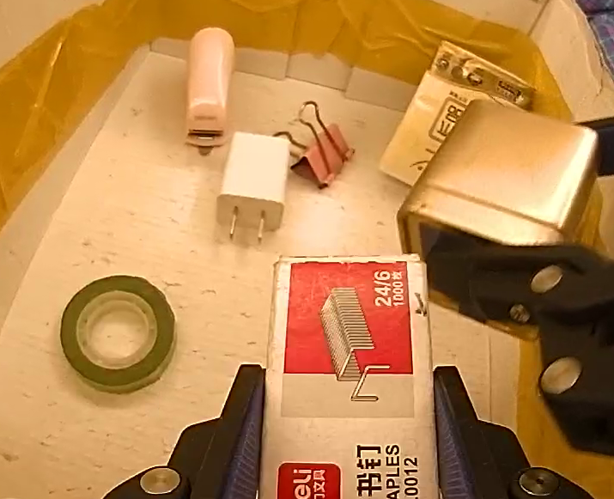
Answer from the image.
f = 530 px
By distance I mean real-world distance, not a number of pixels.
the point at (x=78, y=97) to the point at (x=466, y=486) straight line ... 9.1 in
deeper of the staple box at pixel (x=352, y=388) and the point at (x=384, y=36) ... the point at (x=384, y=36)
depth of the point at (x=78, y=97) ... 9.0 in
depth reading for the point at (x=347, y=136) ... 11.6 in
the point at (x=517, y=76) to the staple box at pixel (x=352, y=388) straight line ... 8.6 in
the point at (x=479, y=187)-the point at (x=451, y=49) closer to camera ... the point at (x=479, y=187)
